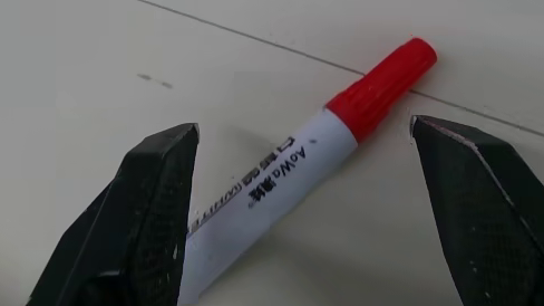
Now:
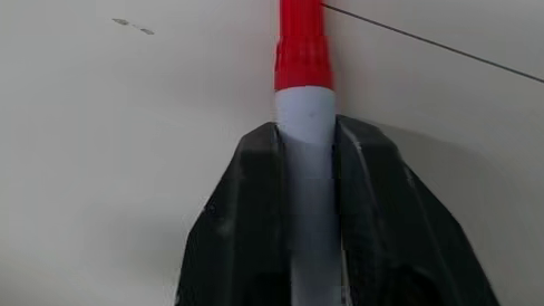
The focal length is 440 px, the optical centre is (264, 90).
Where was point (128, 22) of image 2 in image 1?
[151, 77]
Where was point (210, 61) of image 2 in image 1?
[221, 111]
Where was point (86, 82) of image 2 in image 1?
[112, 129]
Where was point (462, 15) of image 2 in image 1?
[444, 67]
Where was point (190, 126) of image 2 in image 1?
[203, 169]
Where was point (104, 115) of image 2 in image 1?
hidden
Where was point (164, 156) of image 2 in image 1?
hidden
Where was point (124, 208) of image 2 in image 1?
hidden
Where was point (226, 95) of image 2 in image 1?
[236, 141]
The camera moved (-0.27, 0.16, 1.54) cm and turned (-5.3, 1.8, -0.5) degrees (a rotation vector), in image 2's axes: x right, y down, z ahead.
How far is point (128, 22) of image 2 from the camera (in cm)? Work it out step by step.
In image 1: (151, 77)
Lens distortion: small
Without the rotation = (151, 77) rotated by (5.3, -1.8, 0.5) degrees = (136, 35)
Disparity in y = 35 - 22 = 13 px
Pixels from centre = 35 - 90 = -55 px
Depth = (focal length × move down - pixels from centre × move ahead) / disparity = (440 × 0.16 - (-55) × 1.54) / 13 = (70.4 - (-84.7)) / 13 = 155.1 / 13 = 11.9 cm
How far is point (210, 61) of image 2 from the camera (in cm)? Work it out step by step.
In image 1: (221, 111)
Lens distortion: small
Without the rotation = (221, 111) rotated by (5.3, -1.8, 0.5) degrees = (207, 70)
Disparity in y = 70 - 61 = 9 px, too small to triangulate
Depth by eye ≈ 11.7 cm
